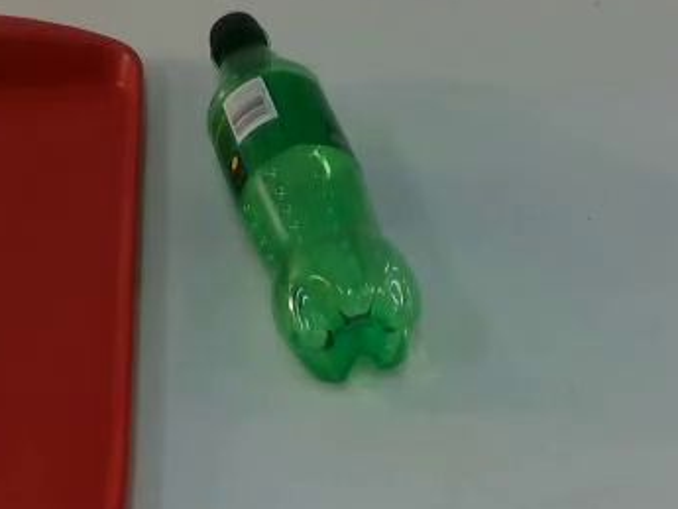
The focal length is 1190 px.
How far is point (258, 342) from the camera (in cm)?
53.7
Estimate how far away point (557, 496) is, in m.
0.473
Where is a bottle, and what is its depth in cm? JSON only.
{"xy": [344, 285], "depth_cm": 48.8}
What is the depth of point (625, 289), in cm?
54.5
